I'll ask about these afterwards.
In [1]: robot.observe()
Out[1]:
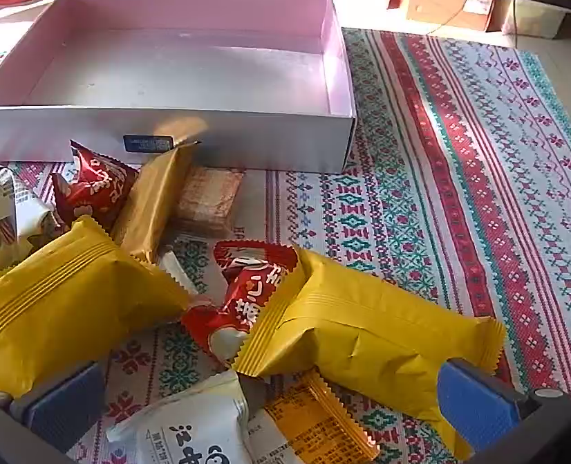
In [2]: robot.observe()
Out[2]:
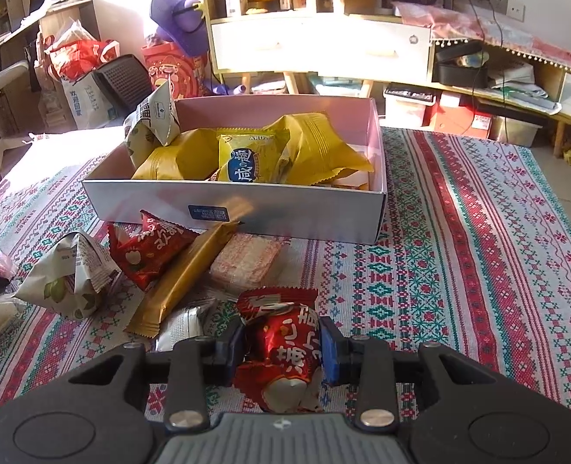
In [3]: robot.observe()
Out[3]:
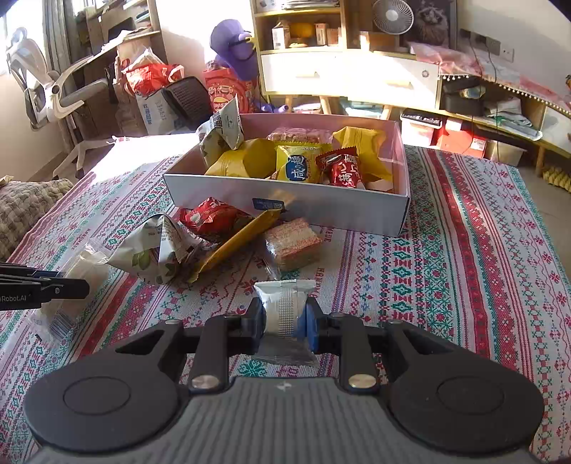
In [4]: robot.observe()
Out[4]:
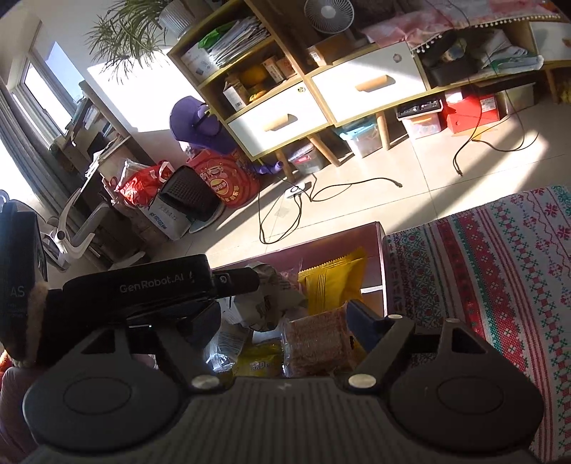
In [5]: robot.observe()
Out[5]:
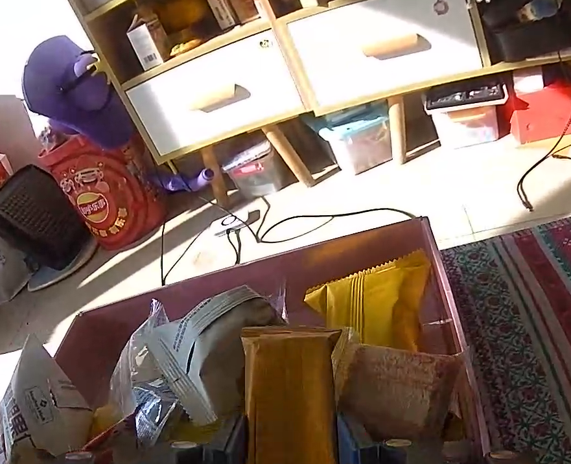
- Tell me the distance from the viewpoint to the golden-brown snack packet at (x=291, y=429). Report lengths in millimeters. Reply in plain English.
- Around 122 millimetres.
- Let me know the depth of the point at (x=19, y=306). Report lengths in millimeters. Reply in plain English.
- It's about 1259 millimetres away.
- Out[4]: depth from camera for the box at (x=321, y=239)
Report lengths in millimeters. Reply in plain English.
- It's about 253 millimetres away.
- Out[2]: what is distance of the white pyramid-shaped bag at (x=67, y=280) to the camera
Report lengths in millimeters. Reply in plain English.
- The depth is 166 millimetres.
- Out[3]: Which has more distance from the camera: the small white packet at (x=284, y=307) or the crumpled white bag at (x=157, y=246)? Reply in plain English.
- The farther one is the crumpled white bag.
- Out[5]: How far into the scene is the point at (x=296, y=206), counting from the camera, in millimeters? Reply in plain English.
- That's 1077 millimetres.
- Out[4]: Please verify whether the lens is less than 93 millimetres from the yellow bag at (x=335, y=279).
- no
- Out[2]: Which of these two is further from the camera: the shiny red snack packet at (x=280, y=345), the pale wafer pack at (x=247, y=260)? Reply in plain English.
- I think the pale wafer pack.
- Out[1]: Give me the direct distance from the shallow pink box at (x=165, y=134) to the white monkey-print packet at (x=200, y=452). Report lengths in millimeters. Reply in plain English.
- I get 185 millimetres.
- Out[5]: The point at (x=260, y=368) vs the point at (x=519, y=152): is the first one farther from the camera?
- no
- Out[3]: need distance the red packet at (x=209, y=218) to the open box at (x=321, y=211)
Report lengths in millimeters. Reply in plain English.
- 94 millimetres or so.
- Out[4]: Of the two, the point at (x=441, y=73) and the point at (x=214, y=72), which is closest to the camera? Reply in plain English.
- I'd say the point at (x=441, y=73).
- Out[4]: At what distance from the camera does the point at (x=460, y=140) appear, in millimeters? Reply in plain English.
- Looks like 722 millimetres.
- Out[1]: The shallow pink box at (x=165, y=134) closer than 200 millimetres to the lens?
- no
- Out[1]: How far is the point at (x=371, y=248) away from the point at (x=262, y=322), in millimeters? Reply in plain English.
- 92 millimetres or so.
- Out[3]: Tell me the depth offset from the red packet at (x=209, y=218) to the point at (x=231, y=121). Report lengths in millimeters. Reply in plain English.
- Around 64 millimetres deeper.
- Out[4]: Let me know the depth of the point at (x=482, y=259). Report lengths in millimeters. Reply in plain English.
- I'd say 181 millimetres.
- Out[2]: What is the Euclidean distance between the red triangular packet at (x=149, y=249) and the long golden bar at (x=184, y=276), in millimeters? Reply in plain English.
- Looks like 31 millimetres.
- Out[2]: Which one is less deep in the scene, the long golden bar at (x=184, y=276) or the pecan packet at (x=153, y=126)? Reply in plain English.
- Should be the long golden bar.
